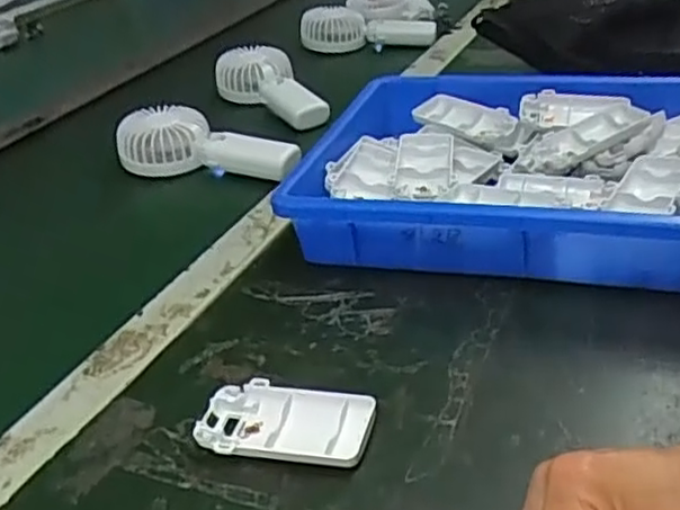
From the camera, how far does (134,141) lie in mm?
771

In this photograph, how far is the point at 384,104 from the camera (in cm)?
70.7

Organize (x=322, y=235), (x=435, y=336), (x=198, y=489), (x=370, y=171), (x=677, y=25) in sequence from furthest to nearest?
(x=677, y=25), (x=370, y=171), (x=322, y=235), (x=435, y=336), (x=198, y=489)

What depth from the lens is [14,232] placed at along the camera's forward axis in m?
0.88

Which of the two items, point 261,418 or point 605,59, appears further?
point 605,59

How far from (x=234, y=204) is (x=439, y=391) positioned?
39.3 cm

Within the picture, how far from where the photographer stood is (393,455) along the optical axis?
0.41m

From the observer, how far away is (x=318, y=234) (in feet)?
1.83

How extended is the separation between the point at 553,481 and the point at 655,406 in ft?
0.55

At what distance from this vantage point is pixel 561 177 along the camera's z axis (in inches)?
22.66

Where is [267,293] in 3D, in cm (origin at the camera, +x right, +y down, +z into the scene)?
(-5.1, 2.7, 56.3)

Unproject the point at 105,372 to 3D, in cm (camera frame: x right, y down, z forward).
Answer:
(-14.7, 7.4, 50.9)

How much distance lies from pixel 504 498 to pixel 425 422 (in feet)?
0.23

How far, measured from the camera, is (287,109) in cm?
87.0

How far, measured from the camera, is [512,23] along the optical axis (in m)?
0.73

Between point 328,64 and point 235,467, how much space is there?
2.486ft

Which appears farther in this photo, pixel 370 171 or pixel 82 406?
pixel 370 171

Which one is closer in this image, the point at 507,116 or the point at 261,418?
the point at 261,418

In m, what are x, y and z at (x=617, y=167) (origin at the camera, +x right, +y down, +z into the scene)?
(0.218, -0.068, 0.562)

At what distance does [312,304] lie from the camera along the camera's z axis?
1.774ft

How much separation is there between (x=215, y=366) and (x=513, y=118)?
13.35 inches

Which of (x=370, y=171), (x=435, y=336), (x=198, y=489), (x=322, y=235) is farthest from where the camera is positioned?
(x=370, y=171)

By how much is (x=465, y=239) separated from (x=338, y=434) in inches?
6.43
